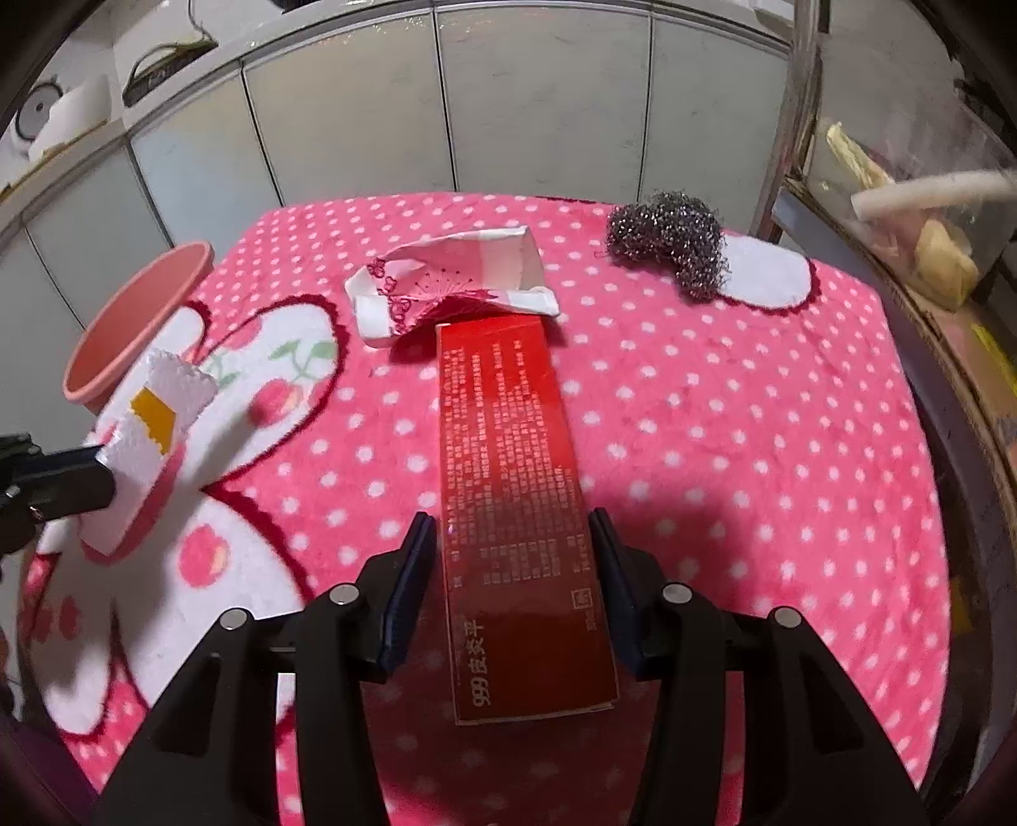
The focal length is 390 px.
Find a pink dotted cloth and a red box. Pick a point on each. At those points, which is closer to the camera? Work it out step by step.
Pink dotted cloth: pixel (747, 445), depth ≈ 13.9 cm
Red box: pixel (527, 626), depth ≈ 8.7 cm
Comparison: 8.7 < 13.9
Answer: red box
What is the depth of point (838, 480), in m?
0.125
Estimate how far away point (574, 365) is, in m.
0.167
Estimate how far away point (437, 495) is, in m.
0.136
